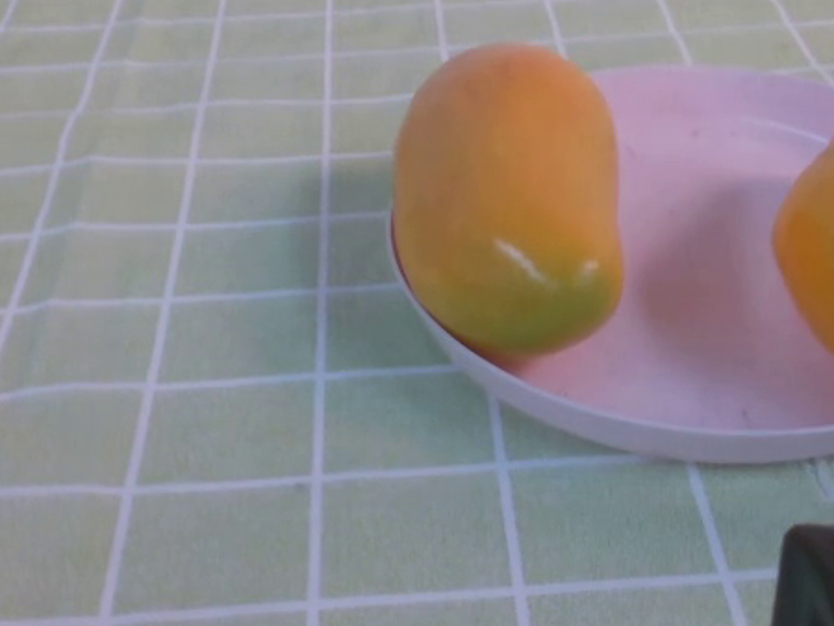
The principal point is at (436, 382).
If the camera's axes are x right, y down, z forward, what are the coordinates of the mangoes relative to the camera, in mm?
Answer: (18, -48, 284)
